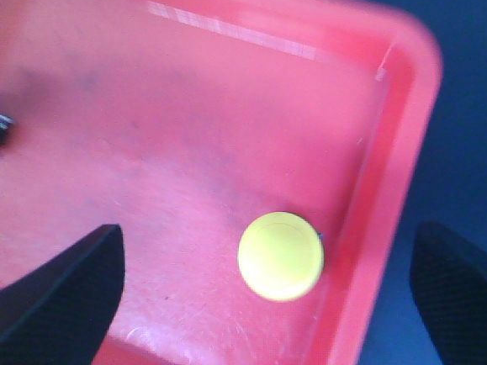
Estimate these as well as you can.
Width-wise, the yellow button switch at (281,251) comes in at 1.6 inches.
